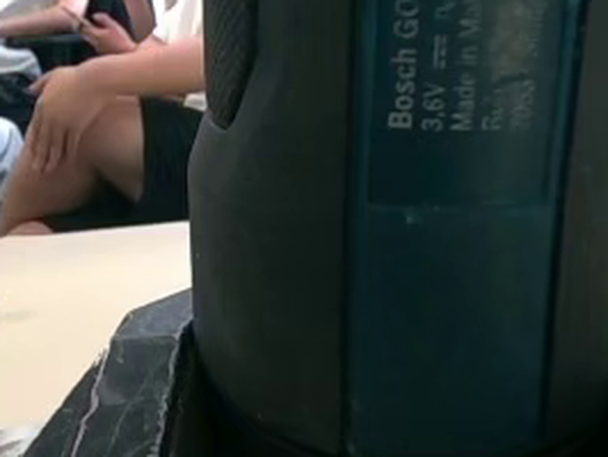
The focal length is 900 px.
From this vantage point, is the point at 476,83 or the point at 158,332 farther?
the point at 158,332

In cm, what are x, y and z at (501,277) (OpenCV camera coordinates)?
(1.4, 0.3, 6.2)

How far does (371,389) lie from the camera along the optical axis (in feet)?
0.21

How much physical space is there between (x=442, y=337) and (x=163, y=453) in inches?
0.83

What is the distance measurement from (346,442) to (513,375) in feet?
0.04

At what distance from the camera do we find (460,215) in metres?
0.06

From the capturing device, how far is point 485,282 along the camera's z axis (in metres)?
0.06

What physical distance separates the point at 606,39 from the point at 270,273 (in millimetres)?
28

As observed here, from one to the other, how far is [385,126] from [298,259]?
0.01 m

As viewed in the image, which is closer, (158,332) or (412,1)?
(412,1)

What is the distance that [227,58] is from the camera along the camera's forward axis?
0.06 m

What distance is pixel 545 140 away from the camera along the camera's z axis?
0.06 meters

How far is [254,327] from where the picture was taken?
0.07 metres

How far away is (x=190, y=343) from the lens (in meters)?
0.08

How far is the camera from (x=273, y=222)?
0.06m

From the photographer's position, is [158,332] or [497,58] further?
[158,332]

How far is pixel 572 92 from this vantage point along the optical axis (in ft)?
0.20

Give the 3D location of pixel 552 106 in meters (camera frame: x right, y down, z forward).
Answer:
(0.017, -0.008, 0.059)

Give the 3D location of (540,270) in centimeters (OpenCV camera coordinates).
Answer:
(1.7, 0.3, 6.3)
